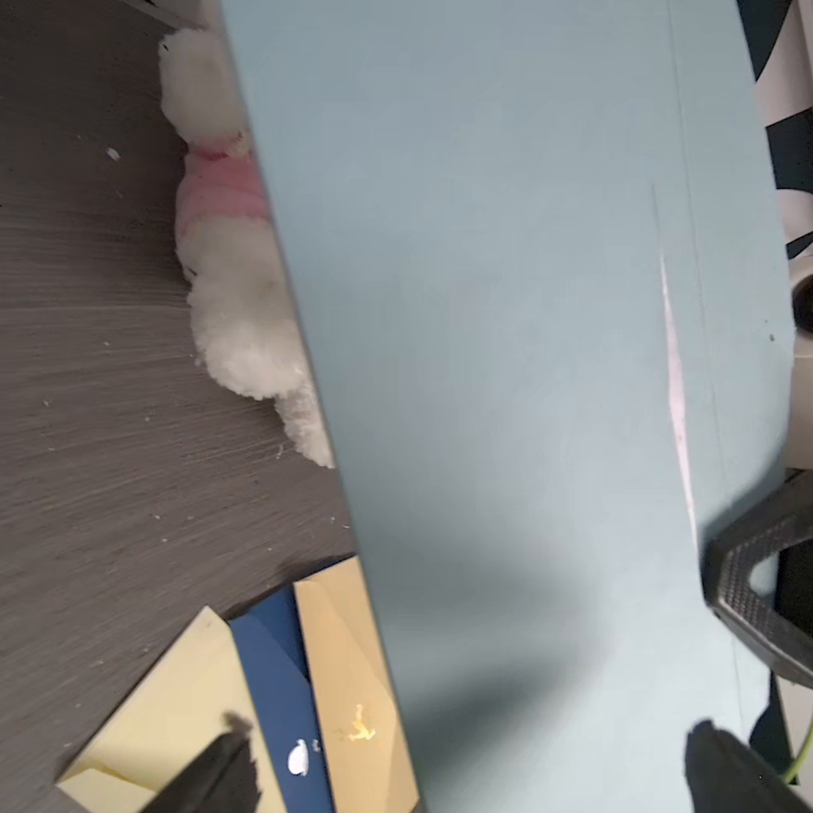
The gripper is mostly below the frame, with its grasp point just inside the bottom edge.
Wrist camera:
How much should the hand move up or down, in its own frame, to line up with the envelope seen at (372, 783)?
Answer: down 29.5 centimetres
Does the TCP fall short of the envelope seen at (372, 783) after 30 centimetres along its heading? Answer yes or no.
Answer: no
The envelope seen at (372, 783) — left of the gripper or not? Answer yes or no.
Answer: yes
